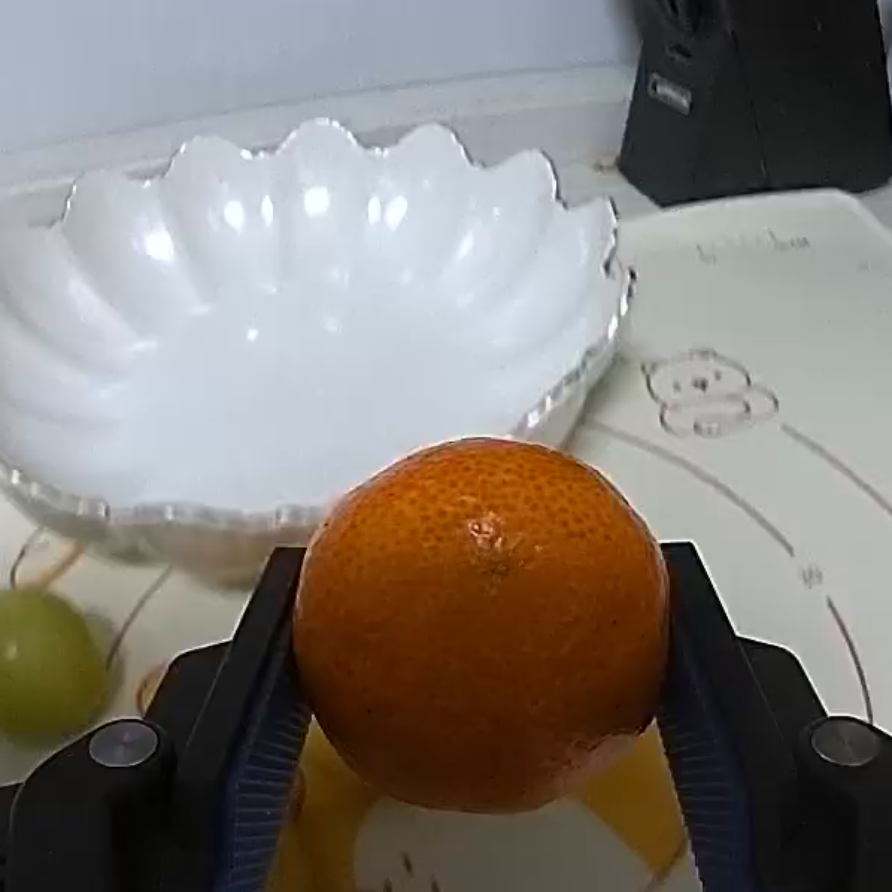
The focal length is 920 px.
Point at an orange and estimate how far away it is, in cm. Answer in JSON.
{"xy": [479, 609], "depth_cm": 9.0}
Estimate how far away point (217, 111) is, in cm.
52.2
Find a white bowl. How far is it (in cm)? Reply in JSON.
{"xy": [181, 367], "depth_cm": 40.2}
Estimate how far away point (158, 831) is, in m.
0.067
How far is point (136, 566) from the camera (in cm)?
31.0
